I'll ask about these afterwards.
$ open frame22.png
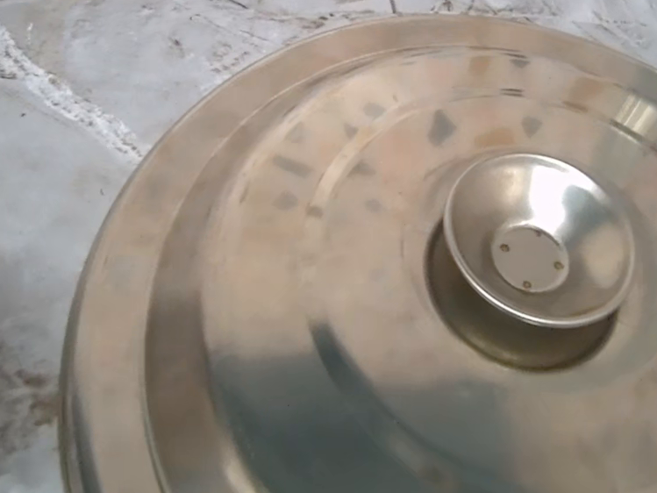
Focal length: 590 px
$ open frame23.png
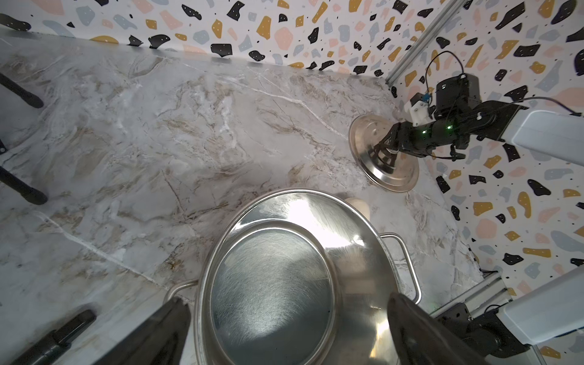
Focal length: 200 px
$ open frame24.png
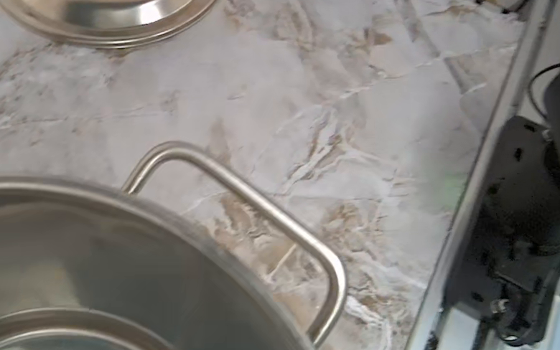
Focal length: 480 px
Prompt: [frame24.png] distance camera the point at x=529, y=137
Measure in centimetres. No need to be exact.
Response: The depth is 51 centimetres.

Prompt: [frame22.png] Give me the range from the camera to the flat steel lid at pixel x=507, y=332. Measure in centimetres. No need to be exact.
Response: That's 16 centimetres.

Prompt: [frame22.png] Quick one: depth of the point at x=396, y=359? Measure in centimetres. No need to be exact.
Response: Roughly 16 centimetres.

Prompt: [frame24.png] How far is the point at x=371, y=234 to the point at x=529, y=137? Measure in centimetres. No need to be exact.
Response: I'd say 18 centimetres.

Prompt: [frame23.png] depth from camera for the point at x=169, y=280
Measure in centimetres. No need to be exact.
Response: Roughly 33 centimetres.

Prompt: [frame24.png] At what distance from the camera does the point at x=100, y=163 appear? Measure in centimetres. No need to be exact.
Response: Its depth is about 39 centimetres.

